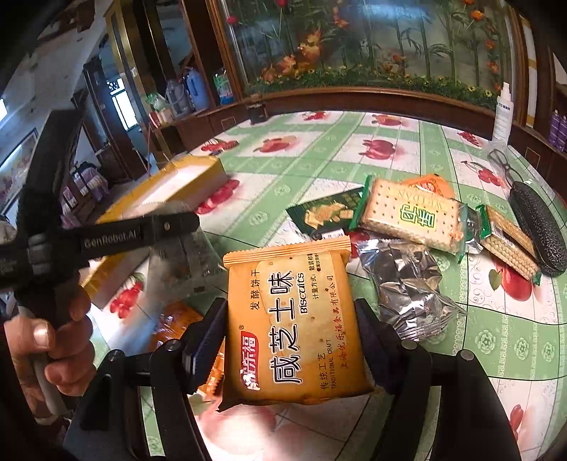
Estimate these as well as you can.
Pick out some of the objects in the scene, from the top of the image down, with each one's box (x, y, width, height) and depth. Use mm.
- blue plastic jug: [185, 68, 25, 43], 1200 mm
- yellow cardboard box: [82, 155, 146, 154], 280 mm
- green cracker packet: [286, 188, 77, 52], 197 mm
- clear plastic bag: [146, 202, 82, 105], 165 mm
- silver foil packet: [465, 207, 18, 47], 154 mm
- silver foil packet: [356, 239, 110, 102], 141 mm

